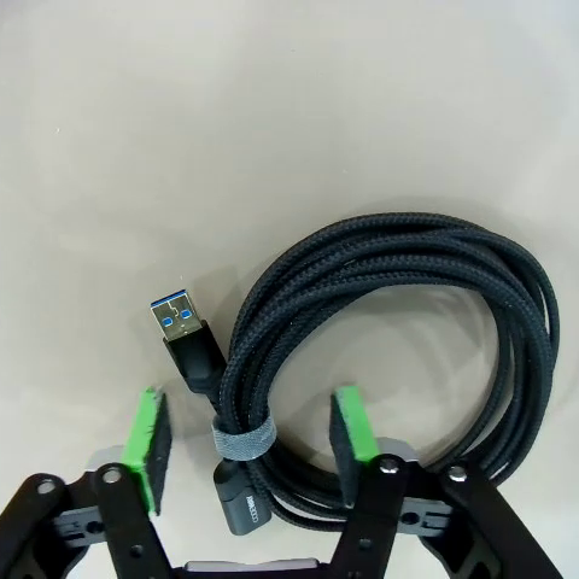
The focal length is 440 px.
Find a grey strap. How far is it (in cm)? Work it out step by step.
Position in the image: (250, 445)
Edges: (215, 439), (275, 438)
Size in pixels = sqrt((275 - 215)^2 + (439 - 438)^2) = 60 px
Real size ≈ 2.0 cm
Distance = focal length * real size / size in pixels = 440 * 2.0 / 60 = 14.7 cm
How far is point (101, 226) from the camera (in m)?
0.133
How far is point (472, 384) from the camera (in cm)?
15.2
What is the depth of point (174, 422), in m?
0.155
